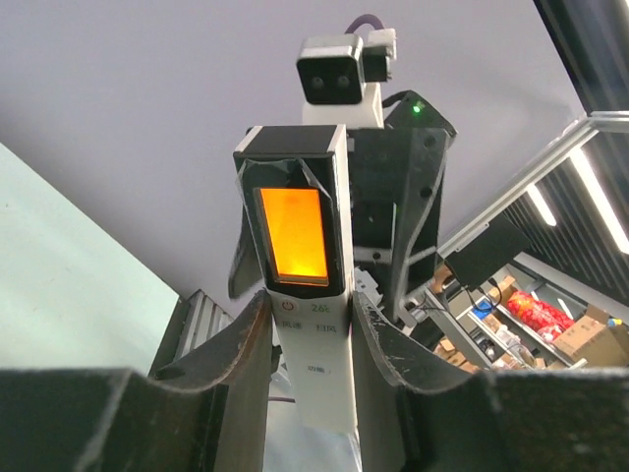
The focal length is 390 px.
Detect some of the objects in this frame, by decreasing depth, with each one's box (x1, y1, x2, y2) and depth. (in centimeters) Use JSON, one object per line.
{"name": "cardboard box", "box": [487, 276, 517, 307], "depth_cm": 423.0}
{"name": "cardboard box", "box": [483, 314, 502, 332], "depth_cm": 422.1}
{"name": "red plastic bag", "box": [507, 291, 574, 332], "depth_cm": 403.4}
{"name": "cardboard box", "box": [553, 316, 629, 367], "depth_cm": 355.5}
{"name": "black monitor", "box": [445, 214, 530, 290], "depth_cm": 101.4}

